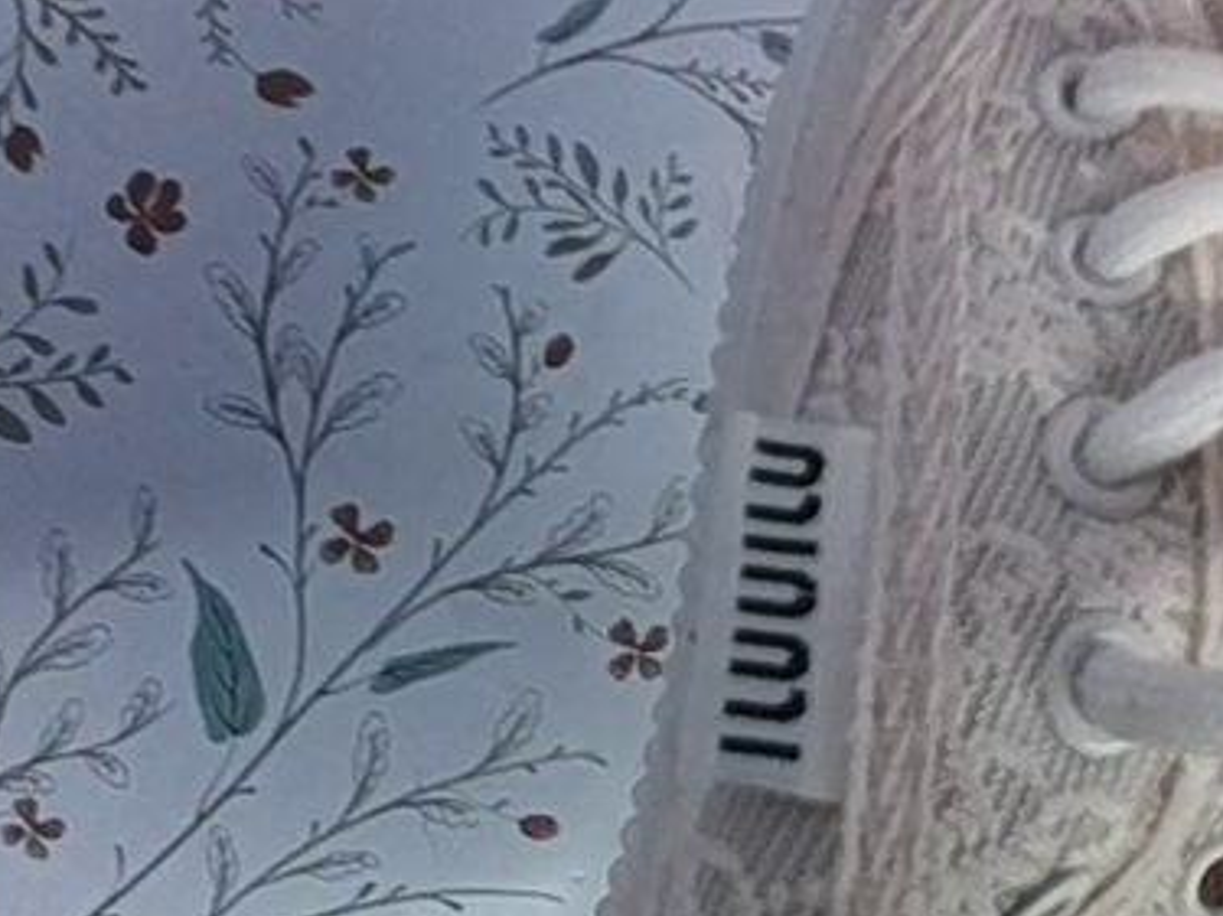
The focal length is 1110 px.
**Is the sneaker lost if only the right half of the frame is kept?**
no

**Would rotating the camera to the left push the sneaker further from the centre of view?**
yes

